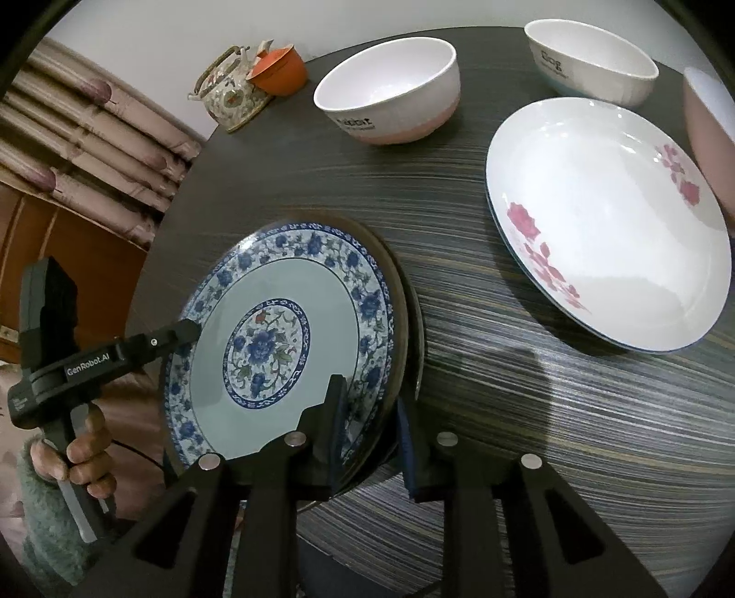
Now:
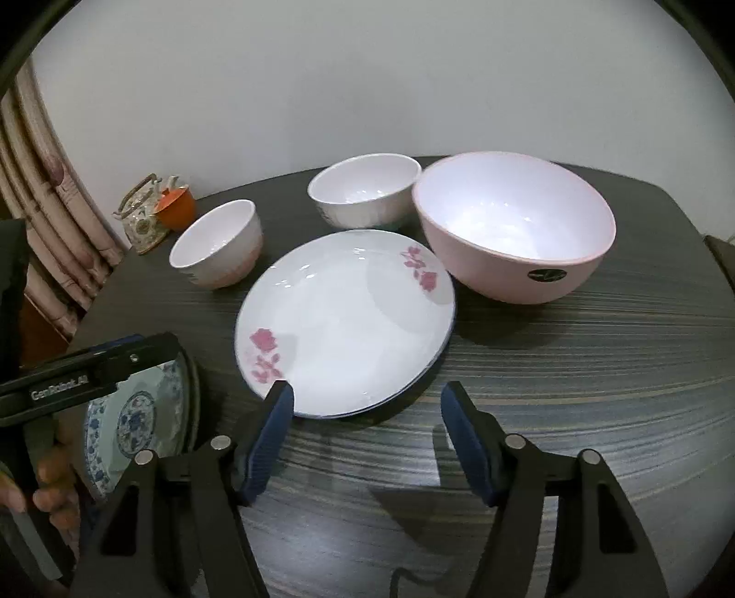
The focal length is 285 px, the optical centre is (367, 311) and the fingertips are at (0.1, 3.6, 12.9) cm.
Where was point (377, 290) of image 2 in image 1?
[642, 183]
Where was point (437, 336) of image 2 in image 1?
[718, 263]
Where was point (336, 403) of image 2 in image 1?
[637, 326]
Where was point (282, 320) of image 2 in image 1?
[535, 193]
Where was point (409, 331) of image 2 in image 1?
[688, 248]
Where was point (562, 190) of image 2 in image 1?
out of view
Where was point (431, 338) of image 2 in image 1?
[711, 264]
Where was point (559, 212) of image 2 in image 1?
out of view
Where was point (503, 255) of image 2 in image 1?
out of view
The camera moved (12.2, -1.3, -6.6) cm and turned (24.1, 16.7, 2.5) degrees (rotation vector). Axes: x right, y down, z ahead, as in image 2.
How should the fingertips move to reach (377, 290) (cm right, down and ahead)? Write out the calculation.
Same point in image 1: (642, 183)
Lens distortion: too large to triangulate
Estimated depth: about 23.4 cm
Right of the camera = (x - centre x) * depth / focal length = (377 - 367) * 23.4 / 285 = 0.8 cm
Down from the camera = (y - centre y) * depth / focal length = (290 - 311) * 23.4 / 285 = -1.7 cm
From the fingertips = (right, down, depth) - fingertips = (0.8, -1.7, 23.4) - (0.1, 3.6, 12.9) = (0.7, -5.3, 10.5) cm
Is that point where the fingertips would close? no
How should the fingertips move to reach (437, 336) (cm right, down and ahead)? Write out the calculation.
Same point in image 1: (718, 263)
Lens distortion: too large to triangulate
Estimated depth: about 17.8 cm
Right of the camera = (x - centre x) * depth / focal length = (437 - 367) * 17.8 / 285 = 4.4 cm
Down from the camera = (y - centre y) * depth / focal length = (336 - 311) * 17.8 / 285 = 1.6 cm
From the fingertips = (right, down, depth) - fingertips = (4.4, 1.6, 17.8) - (0.1, 3.6, 12.9) = (4.3, -2.0, 4.9) cm
Is that point where the fingertips would close? no
